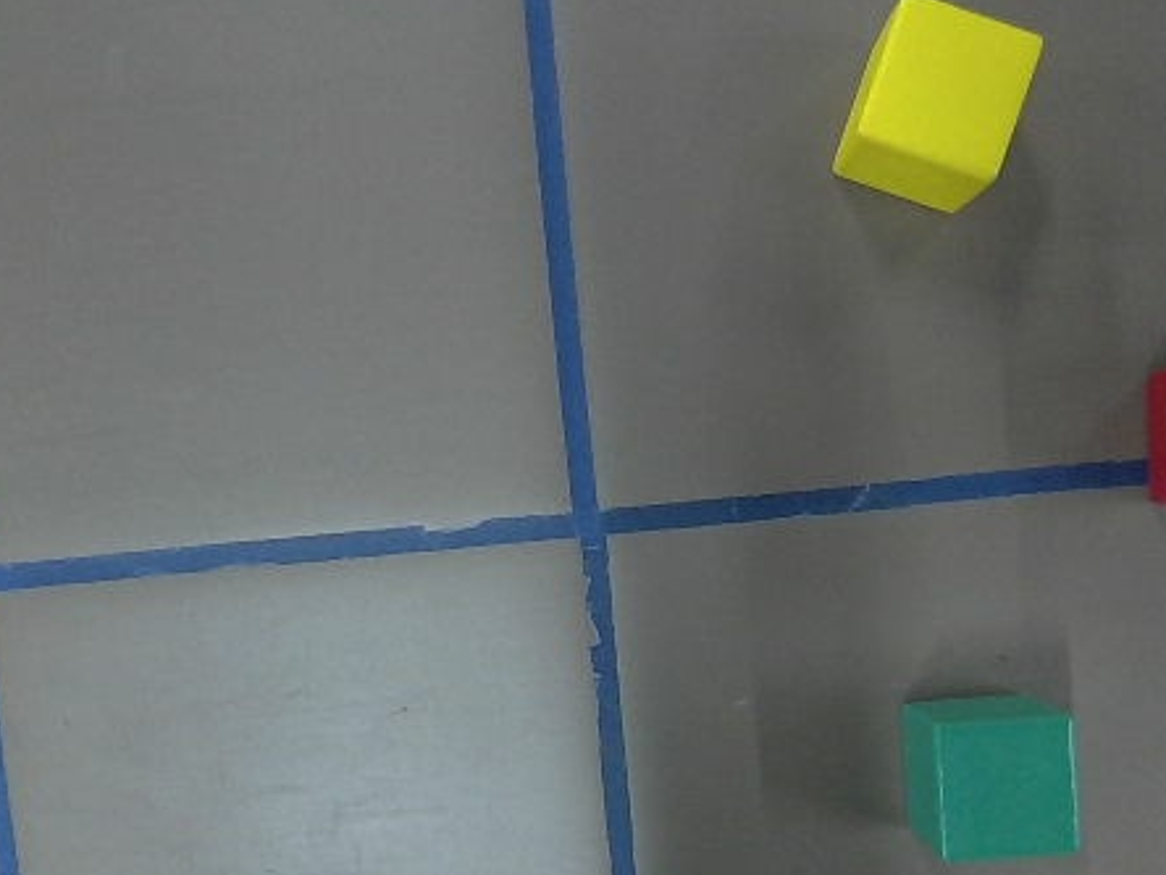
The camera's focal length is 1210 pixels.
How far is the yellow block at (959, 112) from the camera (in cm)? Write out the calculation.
Physical size: about 5.1 cm
Opposite edges: (865, 79), (1011, 130)
Size in the image = sqrt((1011 - 865)^2 + (130 - 79)^2) = 155 px
Distance = focal length * physical size / size in the image = 1210 * 5.1 / 155 = 39.8 cm
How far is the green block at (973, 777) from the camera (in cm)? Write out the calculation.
Physical size: about 6.0 cm
Opposite edges: (906, 782), (1074, 772)
Size in the image = sqrt((1074 - 906)^2 + (782 - 772)^2) = 168 px
Distance = focal length * physical size / size in the image = 1210 * 6.0 / 168 = 43.2 cm
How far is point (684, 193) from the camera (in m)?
0.450
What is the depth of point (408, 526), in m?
0.463
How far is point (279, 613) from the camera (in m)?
0.466
